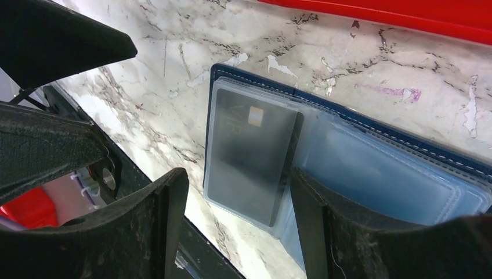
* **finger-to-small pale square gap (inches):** 1.3
